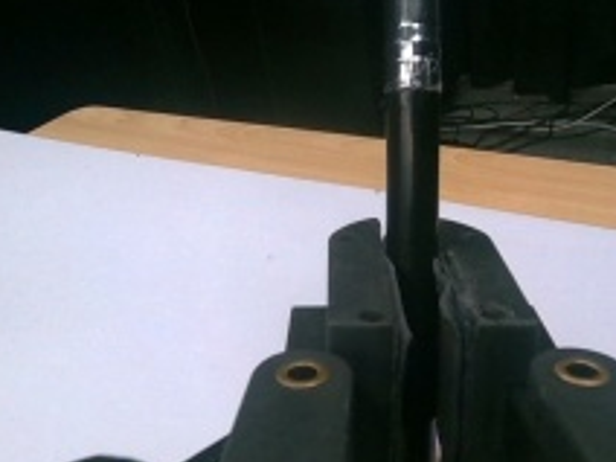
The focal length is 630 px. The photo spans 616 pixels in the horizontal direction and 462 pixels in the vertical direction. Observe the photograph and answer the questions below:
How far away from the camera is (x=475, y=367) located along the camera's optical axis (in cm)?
7.7

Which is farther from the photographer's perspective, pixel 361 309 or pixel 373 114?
pixel 373 114

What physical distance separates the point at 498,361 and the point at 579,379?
1.1cm

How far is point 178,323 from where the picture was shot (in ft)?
0.99

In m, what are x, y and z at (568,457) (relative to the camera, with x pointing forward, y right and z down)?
(0.059, 0.025, 0.022)

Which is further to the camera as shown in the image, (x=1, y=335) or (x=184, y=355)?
(x=1, y=335)

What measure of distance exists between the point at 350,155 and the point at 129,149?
0.20m

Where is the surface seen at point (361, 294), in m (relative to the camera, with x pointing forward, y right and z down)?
(0.085, 0.007, 0.009)

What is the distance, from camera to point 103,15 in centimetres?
124.6

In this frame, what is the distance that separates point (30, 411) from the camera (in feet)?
0.89

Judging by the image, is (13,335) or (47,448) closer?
(47,448)

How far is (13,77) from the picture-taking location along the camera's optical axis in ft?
3.54

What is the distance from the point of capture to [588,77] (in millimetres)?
1801

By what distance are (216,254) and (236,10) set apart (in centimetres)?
124.3

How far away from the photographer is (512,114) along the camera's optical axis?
193.3 cm

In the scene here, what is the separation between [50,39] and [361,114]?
74.4 centimetres

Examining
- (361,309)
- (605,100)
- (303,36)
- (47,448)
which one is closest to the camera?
(361,309)

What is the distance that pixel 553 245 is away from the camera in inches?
11.77

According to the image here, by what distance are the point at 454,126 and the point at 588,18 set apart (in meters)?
0.48

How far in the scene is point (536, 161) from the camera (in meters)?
0.41

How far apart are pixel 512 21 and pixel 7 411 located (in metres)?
1.86

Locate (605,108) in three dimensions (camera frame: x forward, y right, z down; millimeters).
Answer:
(1817, 885, -362)

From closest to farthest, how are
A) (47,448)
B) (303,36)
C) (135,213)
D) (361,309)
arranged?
(361,309) < (47,448) < (135,213) < (303,36)
